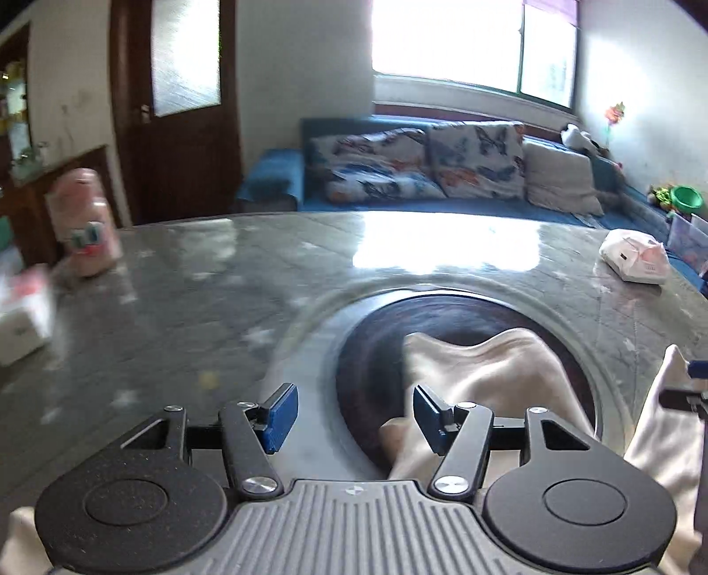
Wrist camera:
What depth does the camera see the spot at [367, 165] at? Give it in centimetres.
154.2
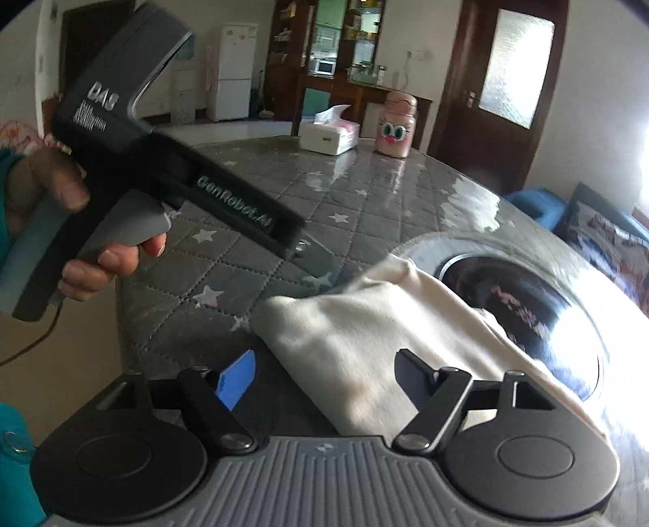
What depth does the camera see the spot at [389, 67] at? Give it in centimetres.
218.1
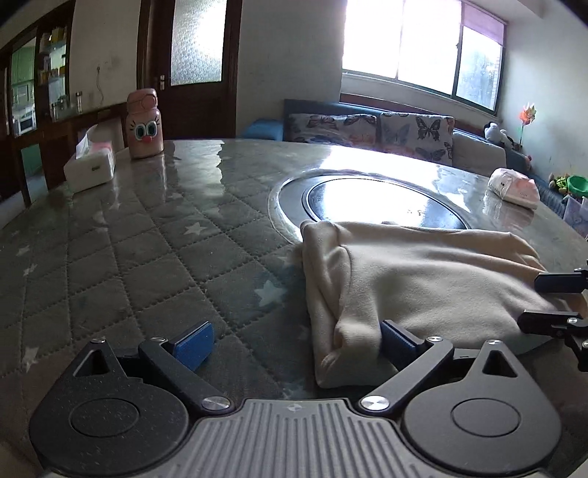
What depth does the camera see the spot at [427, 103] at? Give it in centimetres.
222.7
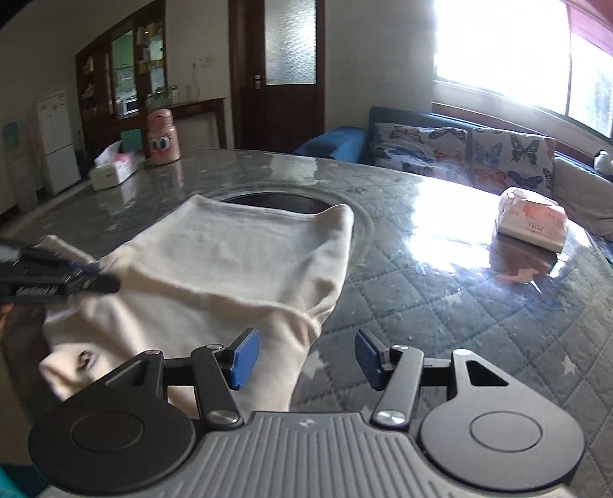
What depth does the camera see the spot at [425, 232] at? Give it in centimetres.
35.5
